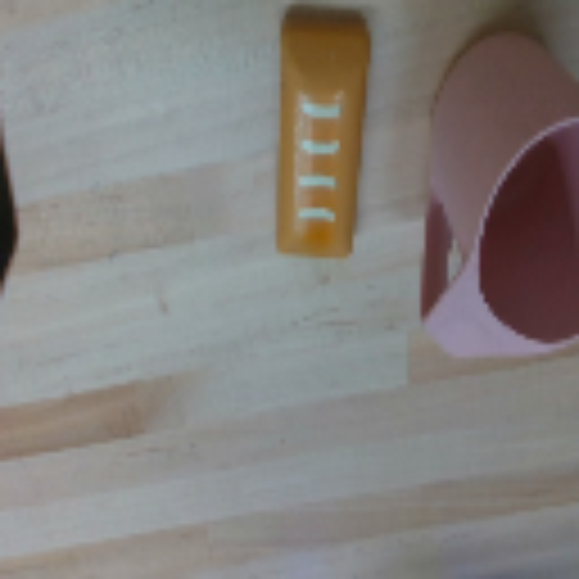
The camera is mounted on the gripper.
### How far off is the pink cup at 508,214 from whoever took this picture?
~29.5 cm

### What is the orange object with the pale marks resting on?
A light wooden surface

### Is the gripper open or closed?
It can't be told from this photo, because the gripper's jaws aren't clearly in view.

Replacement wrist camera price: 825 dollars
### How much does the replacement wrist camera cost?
The replacement wrist camera costs 825 dollars.

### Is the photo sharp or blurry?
The photo is rather blurry and low in detail.

